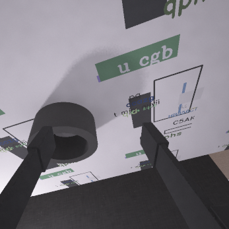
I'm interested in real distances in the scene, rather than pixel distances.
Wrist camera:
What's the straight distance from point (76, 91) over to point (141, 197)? 57.1 cm
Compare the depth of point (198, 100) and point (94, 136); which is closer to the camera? point (94, 136)
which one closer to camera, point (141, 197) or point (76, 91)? point (76, 91)
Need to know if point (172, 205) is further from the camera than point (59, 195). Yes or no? no
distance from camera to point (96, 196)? 60.5 cm
